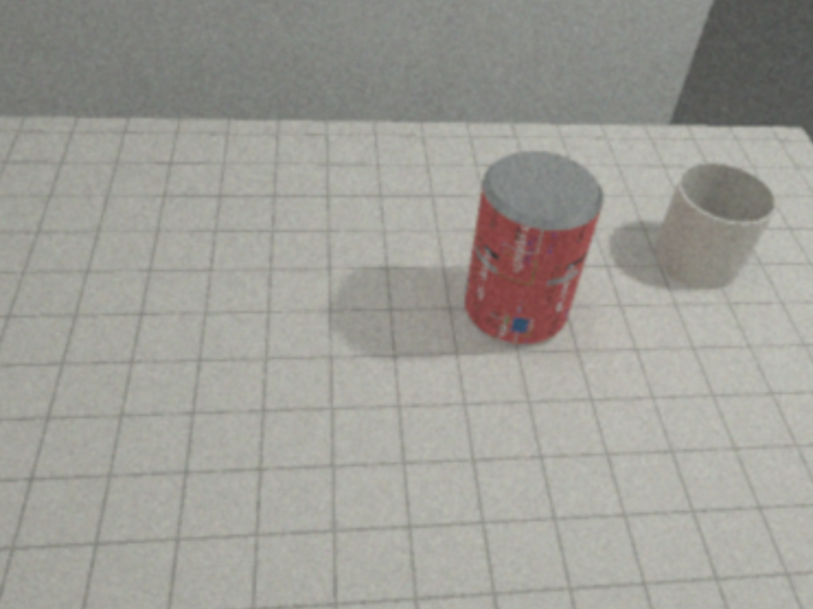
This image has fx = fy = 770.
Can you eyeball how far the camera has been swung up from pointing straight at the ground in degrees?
44 degrees

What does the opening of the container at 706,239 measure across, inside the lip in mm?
67 mm

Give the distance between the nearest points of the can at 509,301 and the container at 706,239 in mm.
88 mm

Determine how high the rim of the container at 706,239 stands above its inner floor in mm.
59 mm

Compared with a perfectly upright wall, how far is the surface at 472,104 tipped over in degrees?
0 degrees

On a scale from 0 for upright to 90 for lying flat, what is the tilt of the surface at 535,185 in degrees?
90 degrees

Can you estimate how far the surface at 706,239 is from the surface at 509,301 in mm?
159 mm

